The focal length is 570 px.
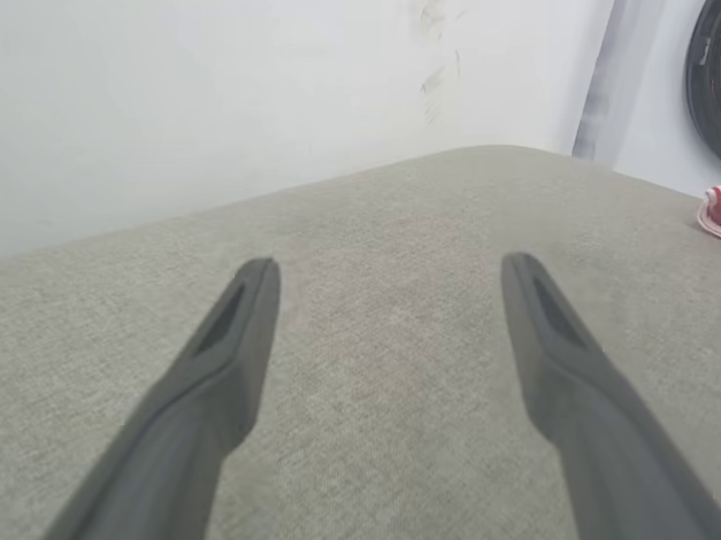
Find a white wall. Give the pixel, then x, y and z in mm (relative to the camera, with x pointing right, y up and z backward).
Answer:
[84, 9], at (-206, 195, -426)

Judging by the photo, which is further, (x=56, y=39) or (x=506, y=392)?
(x=56, y=39)

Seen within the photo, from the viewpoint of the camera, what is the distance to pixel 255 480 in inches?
6.92

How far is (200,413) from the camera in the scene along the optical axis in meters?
0.074

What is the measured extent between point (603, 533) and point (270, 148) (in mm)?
570

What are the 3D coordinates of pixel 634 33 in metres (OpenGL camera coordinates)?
(0.503, 0.435, -0.962)

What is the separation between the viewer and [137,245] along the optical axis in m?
0.316

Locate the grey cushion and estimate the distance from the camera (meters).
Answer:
[394,525], 0.165 meters

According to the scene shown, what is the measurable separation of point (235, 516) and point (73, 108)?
0.393 m

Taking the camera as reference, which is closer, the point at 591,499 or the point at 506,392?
the point at 591,499

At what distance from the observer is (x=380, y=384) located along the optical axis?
216 mm

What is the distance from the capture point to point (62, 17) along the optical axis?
0.418 meters

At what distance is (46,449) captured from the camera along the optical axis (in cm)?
18.2

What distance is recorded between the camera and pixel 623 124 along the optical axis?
0.996 meters

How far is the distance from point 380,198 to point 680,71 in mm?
862

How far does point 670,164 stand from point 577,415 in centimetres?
114.4

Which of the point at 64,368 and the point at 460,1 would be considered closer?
the point at 64,368

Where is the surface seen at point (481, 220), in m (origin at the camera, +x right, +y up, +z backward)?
(0.082, 0.034, -0.373)

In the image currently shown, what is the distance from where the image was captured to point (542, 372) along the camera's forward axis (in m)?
0.082
